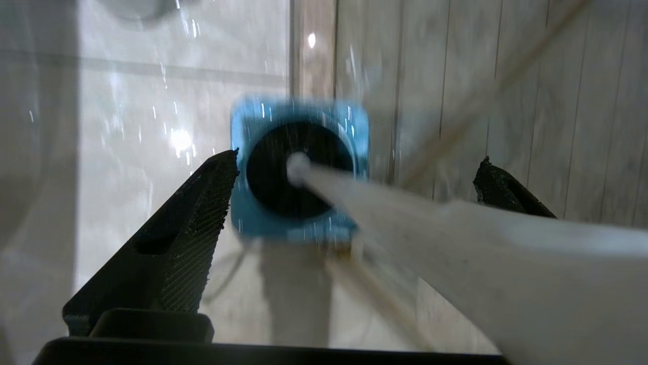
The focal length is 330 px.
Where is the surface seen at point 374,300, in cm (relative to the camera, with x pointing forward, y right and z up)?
(42.4, 7.0, -15.8)

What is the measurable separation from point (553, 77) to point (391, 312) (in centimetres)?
43.2

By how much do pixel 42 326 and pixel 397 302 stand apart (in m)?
0.425

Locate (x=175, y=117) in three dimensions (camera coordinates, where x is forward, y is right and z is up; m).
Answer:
(0.380, -0.173, 0.075)

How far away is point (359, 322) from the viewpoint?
1.551 ft

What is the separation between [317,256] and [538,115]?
399 millimetres

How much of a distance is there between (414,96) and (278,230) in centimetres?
28.7

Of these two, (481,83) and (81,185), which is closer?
(81,185)

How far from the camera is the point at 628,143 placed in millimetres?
539

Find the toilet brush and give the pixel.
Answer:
(404, 213)

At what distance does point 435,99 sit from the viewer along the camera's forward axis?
0.440 metres

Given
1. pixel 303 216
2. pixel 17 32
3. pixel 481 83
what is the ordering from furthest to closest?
pixel 481 83
pixel 17 32
pixel 303 216

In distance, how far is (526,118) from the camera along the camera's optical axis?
48.2 centimetres

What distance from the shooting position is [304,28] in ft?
1.209

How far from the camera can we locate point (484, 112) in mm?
462

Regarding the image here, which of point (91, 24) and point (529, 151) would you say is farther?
point (529, 151)

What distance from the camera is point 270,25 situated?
15.75 inches

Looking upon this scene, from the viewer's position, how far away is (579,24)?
1.612 feet
